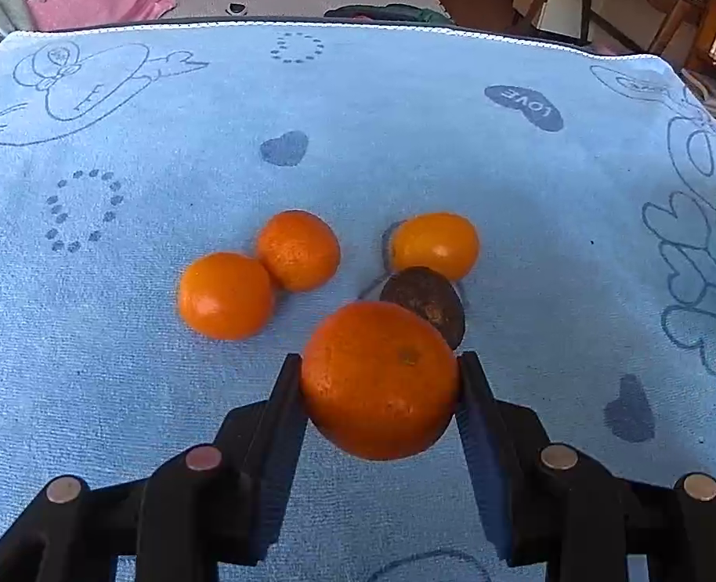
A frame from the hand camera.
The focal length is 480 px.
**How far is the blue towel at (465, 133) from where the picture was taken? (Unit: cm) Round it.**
33

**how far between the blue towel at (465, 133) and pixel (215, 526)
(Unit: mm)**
314

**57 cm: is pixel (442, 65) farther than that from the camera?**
Nope.

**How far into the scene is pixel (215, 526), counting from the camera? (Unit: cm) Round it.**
7

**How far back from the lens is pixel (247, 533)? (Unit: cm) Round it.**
7

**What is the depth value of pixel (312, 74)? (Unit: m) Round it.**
0.36

